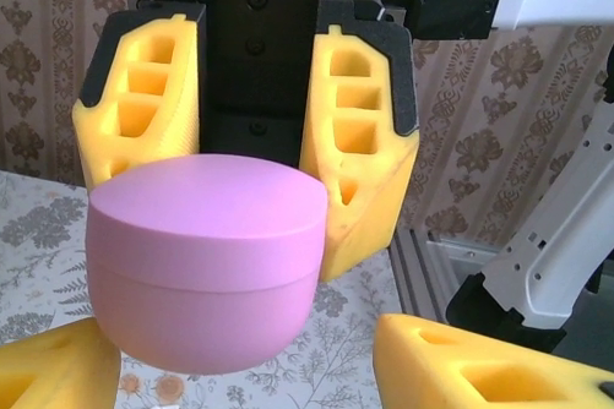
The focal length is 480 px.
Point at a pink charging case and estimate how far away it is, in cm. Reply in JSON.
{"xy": [205, 244], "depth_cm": 6.3}
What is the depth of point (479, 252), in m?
0.742
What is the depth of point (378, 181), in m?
0.103
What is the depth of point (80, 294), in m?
0.553
